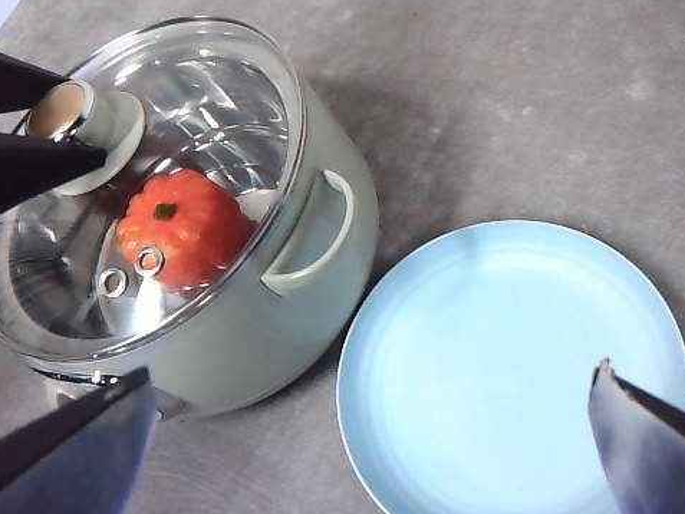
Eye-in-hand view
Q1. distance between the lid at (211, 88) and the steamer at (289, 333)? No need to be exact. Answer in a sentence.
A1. The steamer at (289, 333) lies at a distance from the lid at (211, 88) of about 191 mm.

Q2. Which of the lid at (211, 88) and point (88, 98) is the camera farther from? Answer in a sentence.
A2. Checking the lid at (211, 88) against point (88, 98), the farther from the camera turns out to be the lid at (211, 88).

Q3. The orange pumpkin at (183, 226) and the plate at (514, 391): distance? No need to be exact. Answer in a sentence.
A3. The orange pumpkin at (183, 226) and the plate at (514, 391) sit about 225 mm from each other.

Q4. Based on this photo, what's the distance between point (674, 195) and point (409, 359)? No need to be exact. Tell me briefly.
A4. The Euclidean distance from point (674, 195) to point (409, 359) measures 194 mm.

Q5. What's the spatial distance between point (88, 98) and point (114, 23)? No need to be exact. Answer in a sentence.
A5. Taking depth into account, point (88, 98) and point (114, 23) are 447 mm apart.

